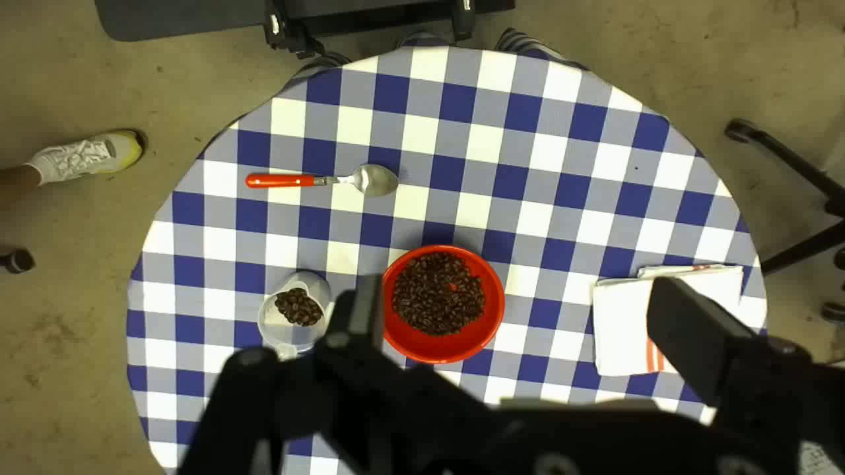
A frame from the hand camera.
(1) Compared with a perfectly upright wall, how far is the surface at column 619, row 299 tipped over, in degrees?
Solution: 83
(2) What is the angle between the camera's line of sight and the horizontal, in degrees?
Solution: 74
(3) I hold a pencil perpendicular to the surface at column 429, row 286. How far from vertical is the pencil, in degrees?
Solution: 10
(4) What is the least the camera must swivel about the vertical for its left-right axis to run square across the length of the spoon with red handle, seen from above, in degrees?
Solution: 87
